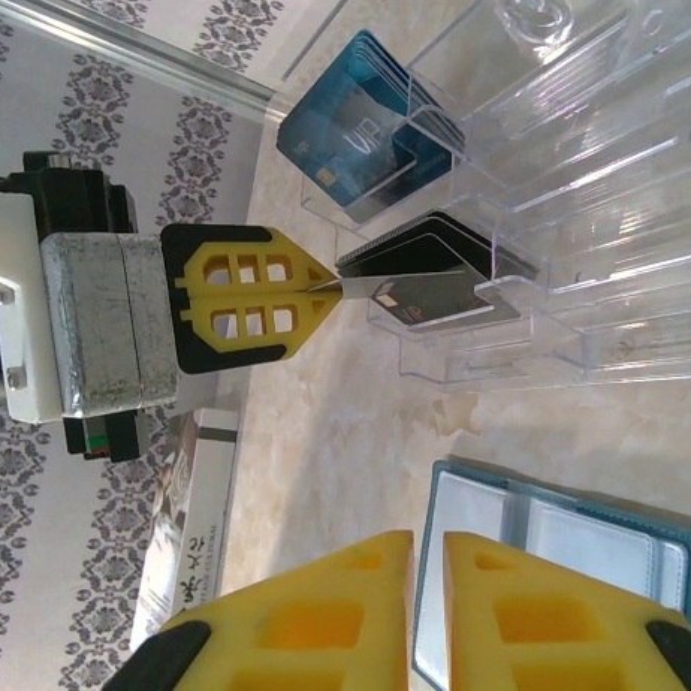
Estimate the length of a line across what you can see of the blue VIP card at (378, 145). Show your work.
True span: about 5.7 cm
Edge pixels: (316, 83), (420, 186)
Span in pixels = sqrt((420 - 316)^2 + (186 - 83)^2) = 146 px
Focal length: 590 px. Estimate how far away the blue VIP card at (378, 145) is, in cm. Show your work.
Depth = focal length * true span / span in pixels = 590 * 5.7 / 146 = 23.0 cm
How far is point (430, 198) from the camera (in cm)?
24.7
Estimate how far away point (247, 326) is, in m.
0.218
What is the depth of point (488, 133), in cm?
21.5
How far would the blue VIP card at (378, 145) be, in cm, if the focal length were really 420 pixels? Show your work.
Depth = focal length * true span / span in pixels = 420 * 5.7 / 146 = 16.4 cm
